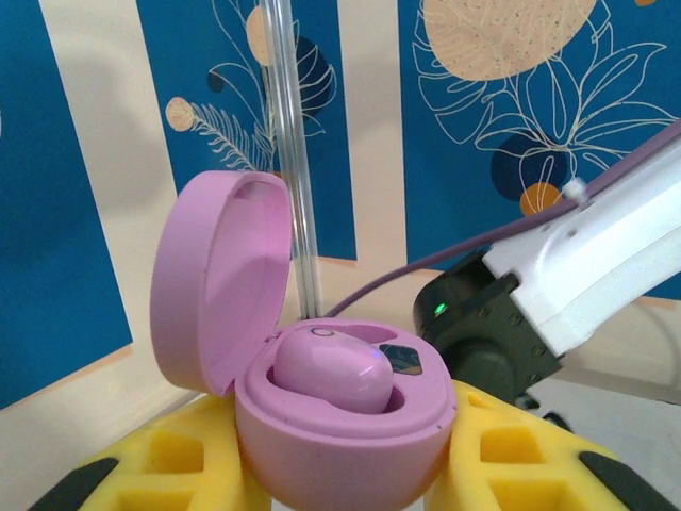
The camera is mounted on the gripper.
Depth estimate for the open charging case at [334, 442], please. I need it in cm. Roughly 5.7 cm from the viewpoint.
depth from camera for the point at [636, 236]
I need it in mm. Looks like 202 mm.
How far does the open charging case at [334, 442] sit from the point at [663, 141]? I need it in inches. Looks like 9.6 in.
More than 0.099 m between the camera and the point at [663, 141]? yes
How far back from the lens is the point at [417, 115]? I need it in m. I'd estimate 0.705 m.
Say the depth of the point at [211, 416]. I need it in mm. 71 mm from the camera.
